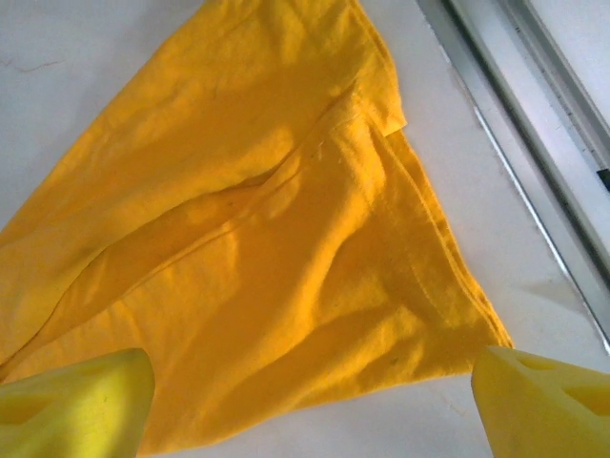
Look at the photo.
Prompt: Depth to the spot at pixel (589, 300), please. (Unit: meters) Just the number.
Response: 0.128

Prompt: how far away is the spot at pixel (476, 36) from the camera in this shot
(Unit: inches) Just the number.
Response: 5.5

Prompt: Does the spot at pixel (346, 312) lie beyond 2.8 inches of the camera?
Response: yes

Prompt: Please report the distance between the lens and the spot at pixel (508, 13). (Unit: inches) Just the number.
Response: 5.3

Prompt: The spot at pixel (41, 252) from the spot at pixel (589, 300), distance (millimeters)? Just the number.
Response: 302

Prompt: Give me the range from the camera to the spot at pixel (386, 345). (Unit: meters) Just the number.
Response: 0.160

